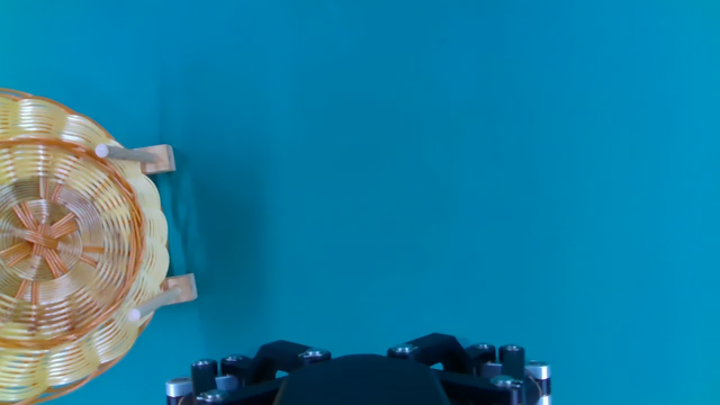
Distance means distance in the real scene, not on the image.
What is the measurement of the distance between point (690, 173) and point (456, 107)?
8.43 inches

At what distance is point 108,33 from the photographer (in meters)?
0.432

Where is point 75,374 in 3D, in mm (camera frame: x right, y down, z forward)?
(-191, 109, 338)

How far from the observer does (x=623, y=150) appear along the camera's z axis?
0.445 m

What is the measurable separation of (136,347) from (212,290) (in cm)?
8.0

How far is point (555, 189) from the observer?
0.443 meters

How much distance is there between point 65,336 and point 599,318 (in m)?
0.413

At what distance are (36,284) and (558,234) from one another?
15.54 inches

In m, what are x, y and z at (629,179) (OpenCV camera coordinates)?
(0.231, -0.027, 0.445)

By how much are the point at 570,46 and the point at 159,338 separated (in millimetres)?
435

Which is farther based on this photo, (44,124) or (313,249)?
(313,249)

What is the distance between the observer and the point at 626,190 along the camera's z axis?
0.445 m

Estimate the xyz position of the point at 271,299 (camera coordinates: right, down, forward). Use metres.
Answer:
(-0.080, 0.077, 0.438)

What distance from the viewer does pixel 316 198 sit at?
0.438 meters

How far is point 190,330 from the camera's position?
43.6 centimetres

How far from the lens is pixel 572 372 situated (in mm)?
446

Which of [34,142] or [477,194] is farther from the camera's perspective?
[477,194]

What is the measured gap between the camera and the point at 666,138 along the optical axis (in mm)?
446

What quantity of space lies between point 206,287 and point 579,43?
385 millimetres

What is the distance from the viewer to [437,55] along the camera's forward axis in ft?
1.442
